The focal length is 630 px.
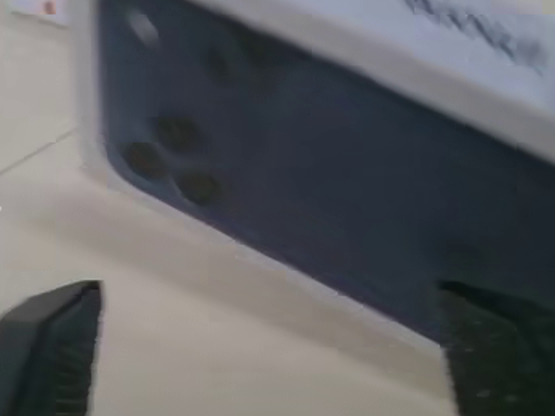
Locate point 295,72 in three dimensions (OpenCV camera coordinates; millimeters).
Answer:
(4, -31, 147)

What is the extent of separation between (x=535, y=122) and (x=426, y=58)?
0.025m

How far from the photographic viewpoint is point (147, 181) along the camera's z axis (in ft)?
0.637

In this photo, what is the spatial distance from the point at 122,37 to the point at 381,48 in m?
0.066

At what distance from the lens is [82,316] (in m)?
0.088

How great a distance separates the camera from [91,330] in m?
0.093

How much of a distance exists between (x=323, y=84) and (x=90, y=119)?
7.7cm

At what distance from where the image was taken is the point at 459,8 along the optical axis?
5.73 inches

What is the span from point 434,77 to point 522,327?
0.227ft

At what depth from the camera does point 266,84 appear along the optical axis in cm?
15.2

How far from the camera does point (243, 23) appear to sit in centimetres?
14.4

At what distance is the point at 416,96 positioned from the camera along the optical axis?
0.138 m

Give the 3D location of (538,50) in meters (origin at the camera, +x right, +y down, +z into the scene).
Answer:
(0.055, -0.033, 0.141)

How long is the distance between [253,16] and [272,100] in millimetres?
21

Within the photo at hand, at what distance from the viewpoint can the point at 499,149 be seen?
0.138 m

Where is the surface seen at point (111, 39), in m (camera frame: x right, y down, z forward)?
(-0.043, -0.044, 0.162)

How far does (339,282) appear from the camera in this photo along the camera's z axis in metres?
0.190
